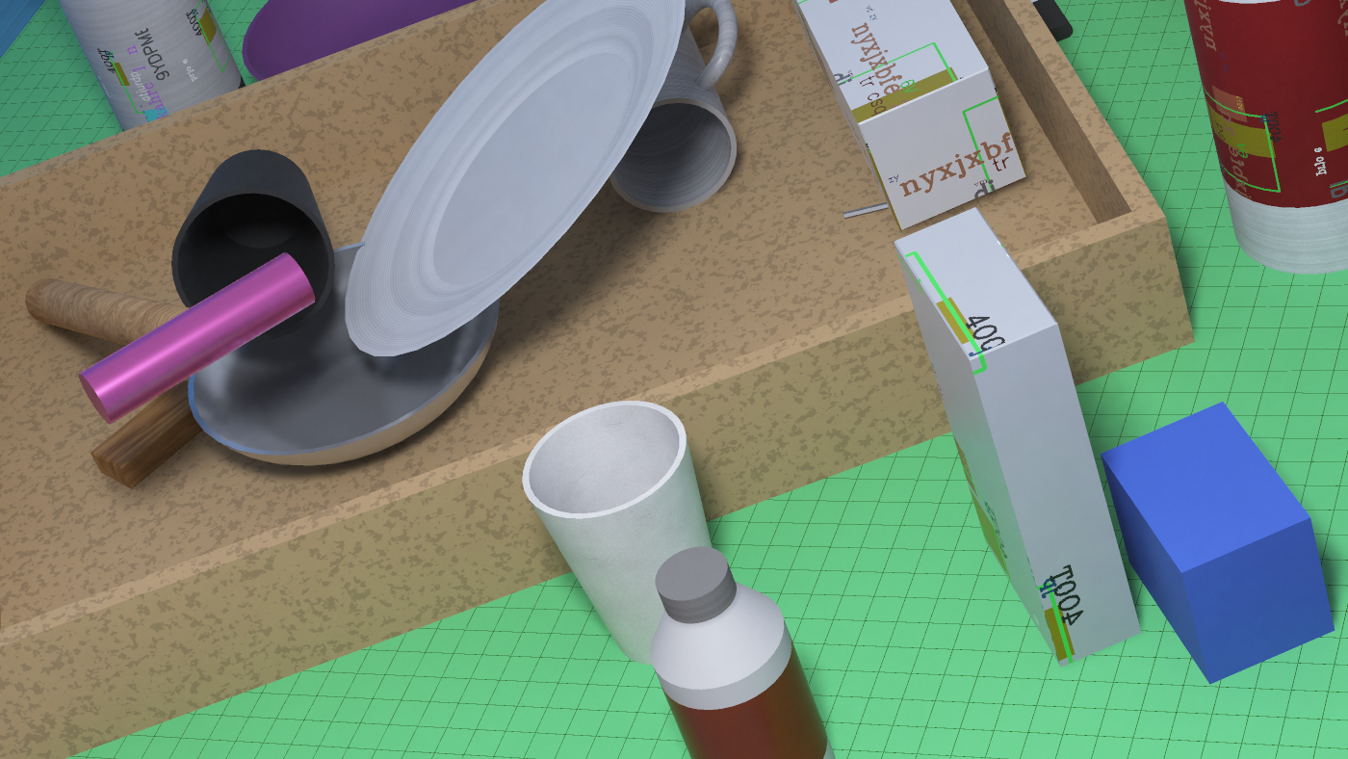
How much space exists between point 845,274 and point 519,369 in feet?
0.56

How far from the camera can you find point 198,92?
5.649 feet

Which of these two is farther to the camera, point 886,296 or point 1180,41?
point 1180,41

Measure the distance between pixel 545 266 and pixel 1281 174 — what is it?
0.41 metres

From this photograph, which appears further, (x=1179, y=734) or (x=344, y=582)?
(x=344, y=582)

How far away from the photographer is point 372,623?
1.40 meters

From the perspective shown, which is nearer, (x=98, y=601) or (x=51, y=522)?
(x=98, y=601)

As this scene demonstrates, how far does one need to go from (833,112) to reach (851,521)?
12.73 inches

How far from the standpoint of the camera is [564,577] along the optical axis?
1.40 meters

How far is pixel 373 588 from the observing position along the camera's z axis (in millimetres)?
1386

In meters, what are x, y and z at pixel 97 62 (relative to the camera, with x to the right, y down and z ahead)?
(-0.326, -0.180, 1.710)

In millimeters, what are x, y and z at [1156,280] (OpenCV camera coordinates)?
(220, -45, 1375)

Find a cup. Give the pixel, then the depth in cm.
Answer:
[253,232], 161.0 cm

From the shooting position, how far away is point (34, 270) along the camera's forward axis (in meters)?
1.70

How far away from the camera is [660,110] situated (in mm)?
1666

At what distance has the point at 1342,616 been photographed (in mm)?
1244

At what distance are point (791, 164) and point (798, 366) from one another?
25.9 cm

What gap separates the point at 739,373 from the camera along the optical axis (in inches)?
53.45
